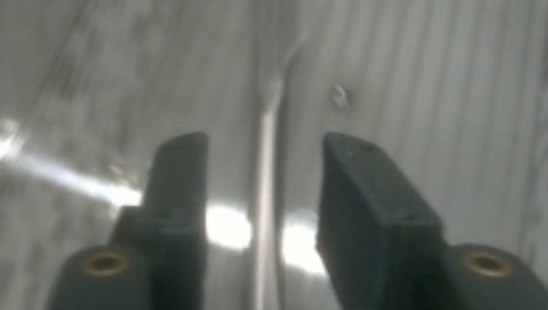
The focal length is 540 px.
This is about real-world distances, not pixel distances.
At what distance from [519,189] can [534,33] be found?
0.227ft

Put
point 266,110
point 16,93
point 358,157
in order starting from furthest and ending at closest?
point 266,110
point 16,93
point 358,157

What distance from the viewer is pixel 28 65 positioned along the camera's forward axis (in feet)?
0.615

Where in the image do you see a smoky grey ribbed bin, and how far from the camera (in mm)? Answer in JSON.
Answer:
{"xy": [482, 28], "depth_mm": 231}

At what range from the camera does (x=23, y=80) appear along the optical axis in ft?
0.613

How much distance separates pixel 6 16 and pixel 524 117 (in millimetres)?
193

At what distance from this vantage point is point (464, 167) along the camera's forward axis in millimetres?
210

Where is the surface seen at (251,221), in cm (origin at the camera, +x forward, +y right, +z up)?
(19.6, -0.9, -2.4)

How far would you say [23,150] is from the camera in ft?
0.649

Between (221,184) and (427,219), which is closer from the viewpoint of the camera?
(427,219)

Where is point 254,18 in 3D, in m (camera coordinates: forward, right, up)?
(0.226, -0.009, 0.057)

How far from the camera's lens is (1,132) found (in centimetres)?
18.3

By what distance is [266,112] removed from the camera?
0.694 feet

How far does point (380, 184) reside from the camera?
8.4 centimetres

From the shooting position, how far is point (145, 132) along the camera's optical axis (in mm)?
204

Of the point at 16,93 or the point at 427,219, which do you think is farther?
the point at 16,93

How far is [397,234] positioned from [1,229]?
0.163m

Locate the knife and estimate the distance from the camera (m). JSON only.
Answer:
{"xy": [274, 127], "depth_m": 0.210}
